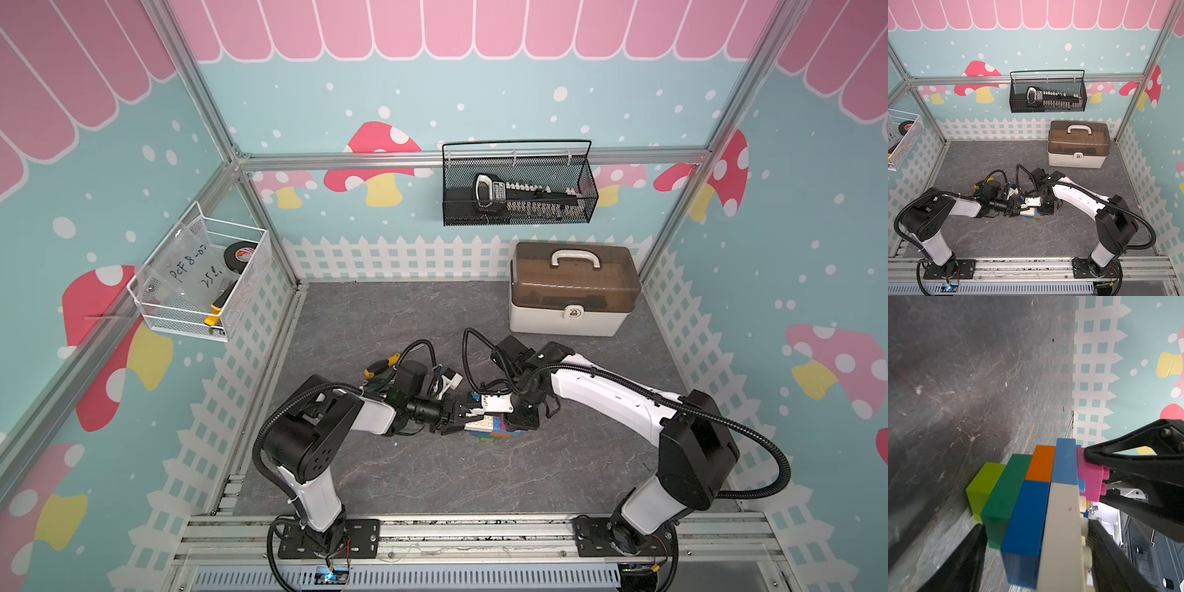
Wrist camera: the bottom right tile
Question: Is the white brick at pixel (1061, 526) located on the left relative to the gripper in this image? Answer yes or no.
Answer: No

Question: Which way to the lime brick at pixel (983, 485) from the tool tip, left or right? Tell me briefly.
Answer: I'd say left.

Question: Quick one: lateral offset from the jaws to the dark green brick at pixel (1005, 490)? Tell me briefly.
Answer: It comes to 2.0 centimeters to the left.

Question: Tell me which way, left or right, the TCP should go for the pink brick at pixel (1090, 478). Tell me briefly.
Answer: From what I can see, right.

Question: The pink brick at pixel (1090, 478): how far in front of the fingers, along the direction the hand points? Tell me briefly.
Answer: Roughly 5.1 centimeters ahead of the tips.

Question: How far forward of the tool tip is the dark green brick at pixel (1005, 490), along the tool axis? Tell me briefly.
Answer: Roughly 2.6 centimeters ahead of the tips.

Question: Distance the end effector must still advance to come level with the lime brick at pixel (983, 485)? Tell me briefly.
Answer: Close to 3.1 centimeters.

